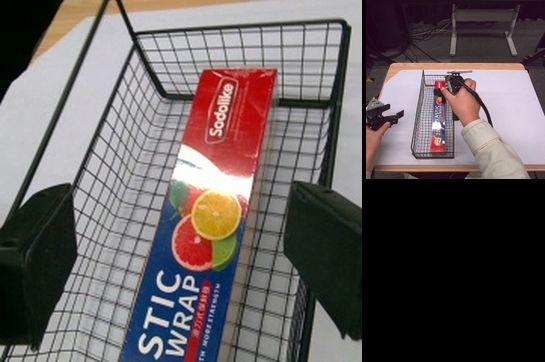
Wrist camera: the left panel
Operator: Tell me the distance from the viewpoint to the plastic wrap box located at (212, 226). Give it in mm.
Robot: 189 millimetres
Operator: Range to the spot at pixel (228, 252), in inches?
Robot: 7.1 inches
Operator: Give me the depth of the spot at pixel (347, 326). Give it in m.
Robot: 0.073 metres
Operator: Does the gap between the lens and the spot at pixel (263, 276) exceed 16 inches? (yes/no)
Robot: no
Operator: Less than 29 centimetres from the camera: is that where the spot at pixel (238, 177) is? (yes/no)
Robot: yes
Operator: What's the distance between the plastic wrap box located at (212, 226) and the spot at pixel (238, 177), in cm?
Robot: 3.4 centimetres
